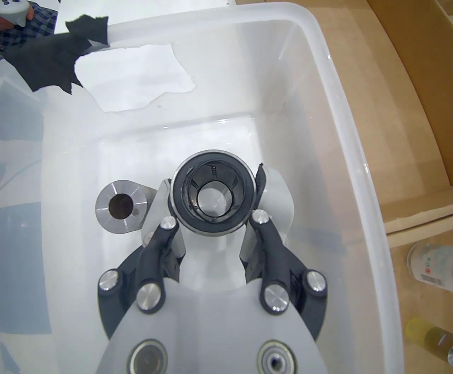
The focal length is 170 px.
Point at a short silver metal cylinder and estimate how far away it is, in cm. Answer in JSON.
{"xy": [123, 203], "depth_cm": 12.3}
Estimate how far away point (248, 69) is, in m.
0.12
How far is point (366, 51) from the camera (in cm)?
19.4
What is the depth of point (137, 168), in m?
0.18
